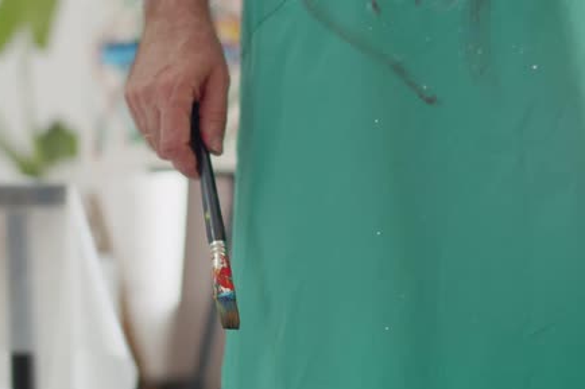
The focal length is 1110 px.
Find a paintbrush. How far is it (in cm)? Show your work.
Position in the image: (214, 230)
Edge pixels: (193, 107), (231, 327)
Size in the image = √((231 - 193)² + (327 - 107)²) = 223 px
True size ≈ 18.2 cm
Depth = focal length · true size / size in the image = 1110 · 18.2 / 223 = 90.6 cm
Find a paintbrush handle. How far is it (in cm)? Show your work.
Position in the image: (206, 183)
Edge pixels: (193, 105), (217, 240)
Size in the image = √((217 - 193)² + (240 - 105)²) = 137 px
True size ≈ 11.5 cm
Depth = focal length · true size / size in the image = 1110 · 11.5 / 137 = 93.2 cm
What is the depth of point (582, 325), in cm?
89.5
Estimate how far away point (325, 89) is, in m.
0.910
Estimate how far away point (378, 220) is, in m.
0.889
